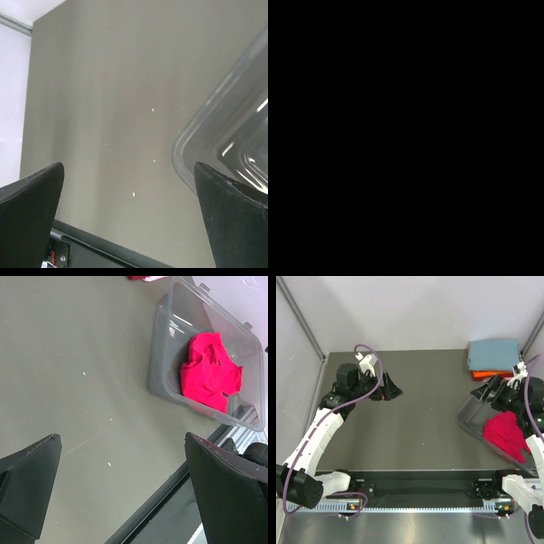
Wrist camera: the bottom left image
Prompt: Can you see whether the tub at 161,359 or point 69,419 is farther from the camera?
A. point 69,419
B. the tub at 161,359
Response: B.

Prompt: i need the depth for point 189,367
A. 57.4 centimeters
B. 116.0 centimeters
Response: A.

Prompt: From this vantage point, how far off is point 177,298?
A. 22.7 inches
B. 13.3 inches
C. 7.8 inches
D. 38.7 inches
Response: A.

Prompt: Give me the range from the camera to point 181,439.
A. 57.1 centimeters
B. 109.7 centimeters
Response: A.

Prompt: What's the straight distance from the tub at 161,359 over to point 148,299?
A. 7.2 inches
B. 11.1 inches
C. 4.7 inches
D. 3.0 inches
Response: A.

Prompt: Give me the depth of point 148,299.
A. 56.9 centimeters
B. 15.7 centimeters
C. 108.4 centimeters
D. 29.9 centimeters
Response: A.

